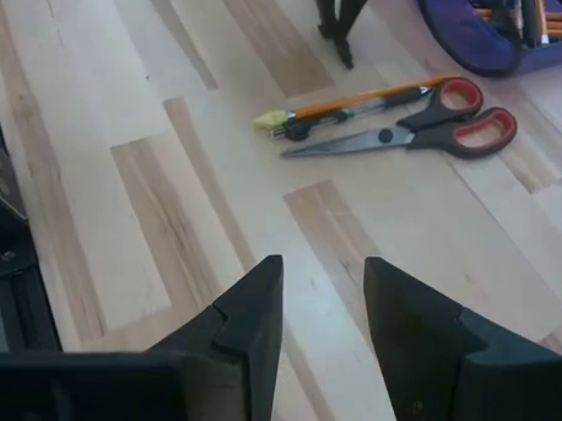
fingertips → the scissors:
23.2 centimeters
